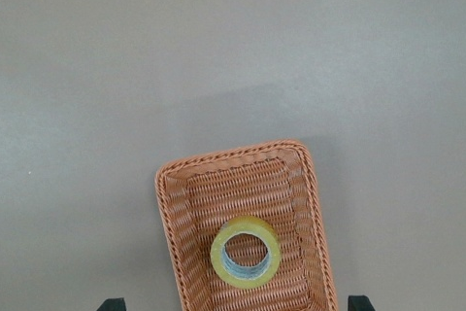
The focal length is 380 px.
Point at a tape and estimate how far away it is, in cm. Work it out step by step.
Location: (239, 276)
Opposite edges: (245, 216), (245, 288)
Apparent span = 288 - 216 = 72 px
True span ~ 11.7 cm
Distance from the camera = focal length * true span / apparent span = 380 * 11.7 / 72 = 61.8 cm
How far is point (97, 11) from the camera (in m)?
0.610
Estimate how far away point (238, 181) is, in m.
0.637
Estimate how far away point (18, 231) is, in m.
0.656
